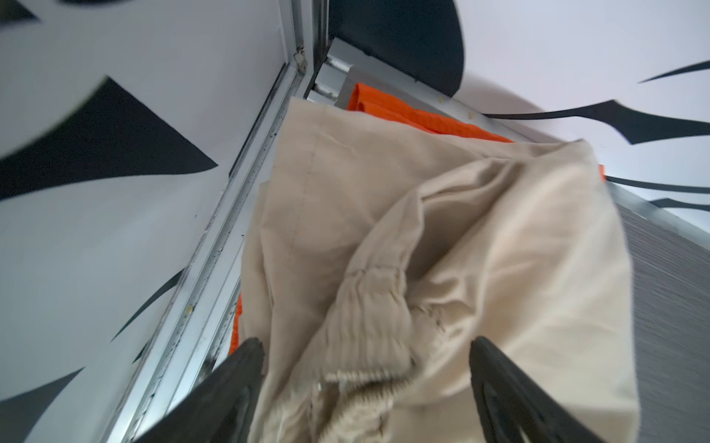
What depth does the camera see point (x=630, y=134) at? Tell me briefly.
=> About 22.4 centimetres.
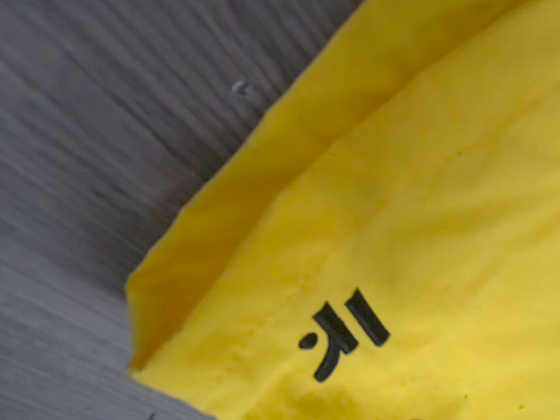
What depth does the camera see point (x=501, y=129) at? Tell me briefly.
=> About 9.8 centimetres.
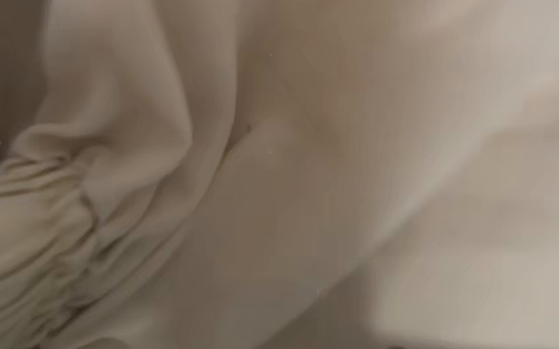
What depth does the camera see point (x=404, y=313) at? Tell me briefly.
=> About 10.8 centimetres.
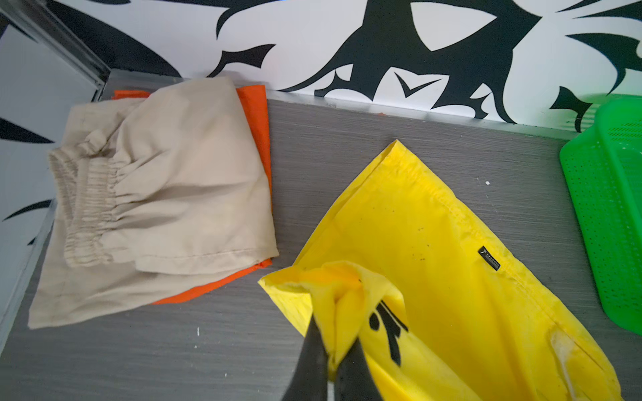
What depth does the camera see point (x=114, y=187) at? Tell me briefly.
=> About 29.3 centimetres.
